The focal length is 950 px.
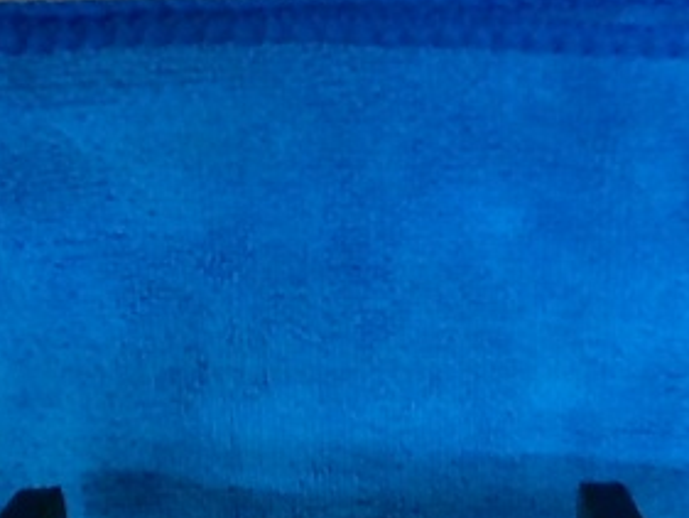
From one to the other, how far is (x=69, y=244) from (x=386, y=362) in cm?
5.2

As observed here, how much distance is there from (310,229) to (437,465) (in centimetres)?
4.3

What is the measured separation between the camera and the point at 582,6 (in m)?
0.135

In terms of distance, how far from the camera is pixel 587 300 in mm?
146

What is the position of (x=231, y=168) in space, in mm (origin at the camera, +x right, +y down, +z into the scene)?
(-17, -14, 143)

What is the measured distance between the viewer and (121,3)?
0.447ft

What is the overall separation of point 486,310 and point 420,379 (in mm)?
15

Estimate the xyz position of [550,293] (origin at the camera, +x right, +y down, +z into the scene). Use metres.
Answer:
(0.032, 0.005, 0.146)

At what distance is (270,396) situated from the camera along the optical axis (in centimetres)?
15.3

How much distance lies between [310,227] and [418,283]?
19 mm

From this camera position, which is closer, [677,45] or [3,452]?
[677,45]

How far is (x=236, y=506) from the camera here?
158mm

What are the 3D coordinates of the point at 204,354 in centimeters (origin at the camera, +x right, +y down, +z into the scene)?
(-2.2, 1.5, 15.1)

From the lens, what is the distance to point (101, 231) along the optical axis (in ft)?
0.481

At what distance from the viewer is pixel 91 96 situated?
14.0cm

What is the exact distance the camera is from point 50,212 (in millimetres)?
146

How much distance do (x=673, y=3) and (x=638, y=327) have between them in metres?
0.050

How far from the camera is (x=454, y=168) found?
142 millimetres

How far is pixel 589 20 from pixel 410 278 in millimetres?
47
